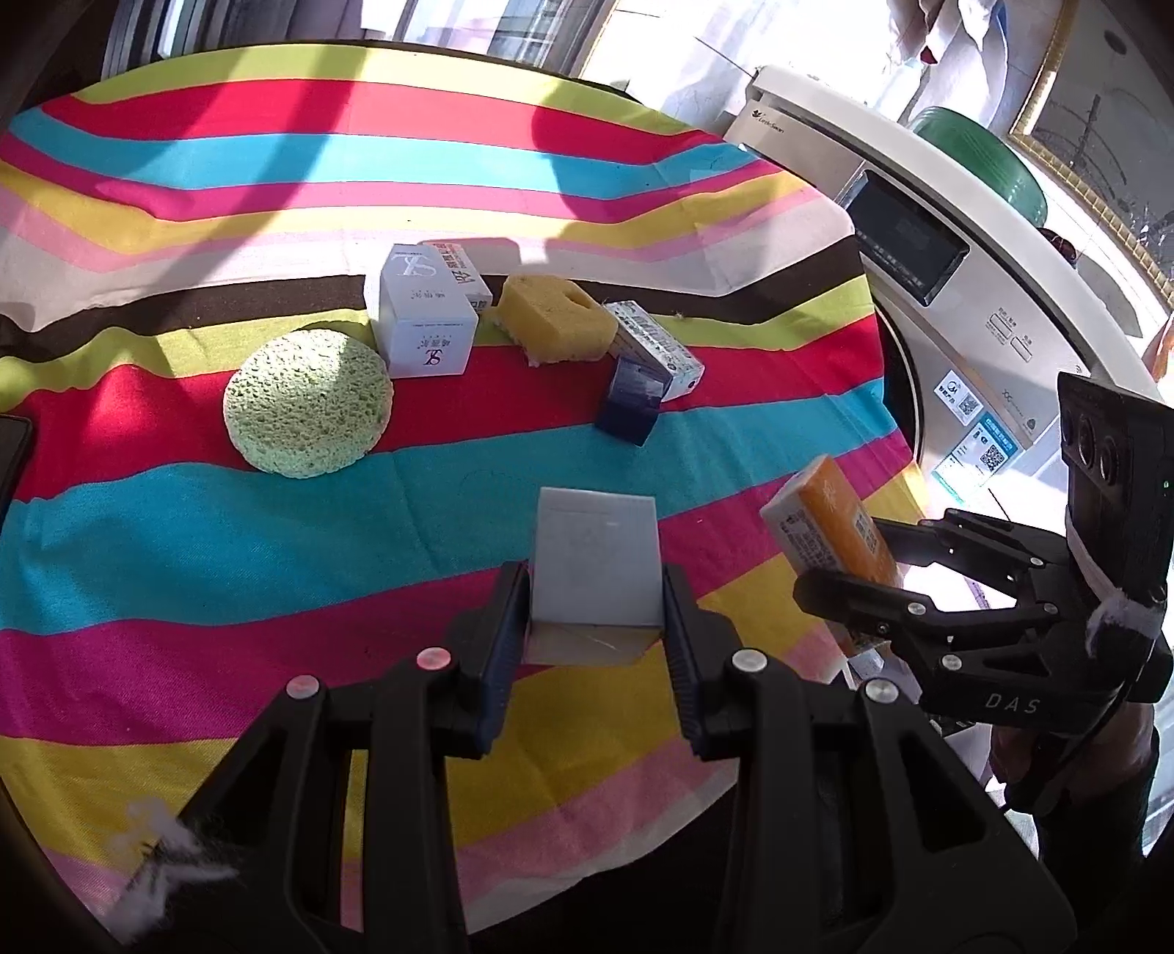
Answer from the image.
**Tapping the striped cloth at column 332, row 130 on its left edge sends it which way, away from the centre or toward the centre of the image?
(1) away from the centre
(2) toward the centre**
2

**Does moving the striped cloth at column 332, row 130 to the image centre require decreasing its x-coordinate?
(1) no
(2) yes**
1

